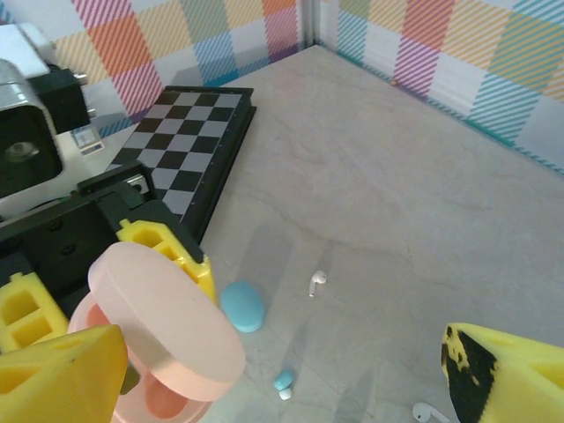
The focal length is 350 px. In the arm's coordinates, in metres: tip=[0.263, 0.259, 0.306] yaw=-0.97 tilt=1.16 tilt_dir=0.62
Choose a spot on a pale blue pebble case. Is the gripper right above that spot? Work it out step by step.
Pale blue pebble case: pixel (242, 306)
Going straight down, the gripper lands: below the image
Gap right in the image ~ -0.058 m
Gap up in the image ~ 0.139 m
Image right, in the arm's axes = (cos(yaw), sin(yaw)) = (cos(-0.97), sin(-0.97)) = (0.565, -0.825)
Image up, in the arm's axes = (-sin(yaw), cos(yaw)) = (0.825, 0.565)
Move = gap right * image right + gap up * image up = -0.058 * (0.565, -0.825) + 0.139 * (0.825, 0.565) = (0.082, 0.126) m
New position = tip + move = (0.263, 0.259) + (0.082, 0.126) = (0.345, 0.385) m
Distance to move = sqrt(0.082**2 + 0.126**2) = 0.150 m
Lined up (within 0.02 m)? 0.150 >= 0.02, so no
